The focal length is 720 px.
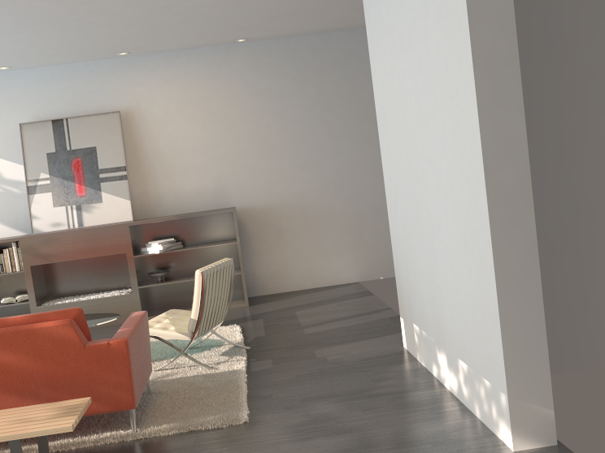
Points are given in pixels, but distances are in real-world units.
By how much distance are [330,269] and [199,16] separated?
140 inches

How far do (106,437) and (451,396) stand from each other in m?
2.11

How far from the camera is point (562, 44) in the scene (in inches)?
176

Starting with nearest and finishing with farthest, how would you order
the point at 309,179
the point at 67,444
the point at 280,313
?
the point at 67,444, the point at 280,313, the point at 309,179

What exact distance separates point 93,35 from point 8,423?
4.77 m

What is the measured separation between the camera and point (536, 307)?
11.4 feet

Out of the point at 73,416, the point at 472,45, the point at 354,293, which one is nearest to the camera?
the point at 472,45

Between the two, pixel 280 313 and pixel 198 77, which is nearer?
pixel 280 313

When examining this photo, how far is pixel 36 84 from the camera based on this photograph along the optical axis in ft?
28.5

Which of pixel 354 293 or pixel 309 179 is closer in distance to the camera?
pixel 354 293

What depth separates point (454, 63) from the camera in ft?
11.8

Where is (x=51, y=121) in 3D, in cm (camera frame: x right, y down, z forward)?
(-301, -126, 859)

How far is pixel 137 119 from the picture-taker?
882 cm

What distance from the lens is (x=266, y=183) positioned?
9020 mm

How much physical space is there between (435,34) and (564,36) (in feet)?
3.56

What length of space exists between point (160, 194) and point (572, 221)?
5567 millimetres

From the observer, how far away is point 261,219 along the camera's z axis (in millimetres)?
9040

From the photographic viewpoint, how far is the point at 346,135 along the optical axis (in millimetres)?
9084

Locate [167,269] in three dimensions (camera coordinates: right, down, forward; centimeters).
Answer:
(-167, 54, 881)

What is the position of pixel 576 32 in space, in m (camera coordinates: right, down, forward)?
(1.66, -1.18, 4.47)

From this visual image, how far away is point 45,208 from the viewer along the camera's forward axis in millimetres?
8467

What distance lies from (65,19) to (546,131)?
4457 mm

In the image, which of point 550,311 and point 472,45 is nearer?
point 472,45
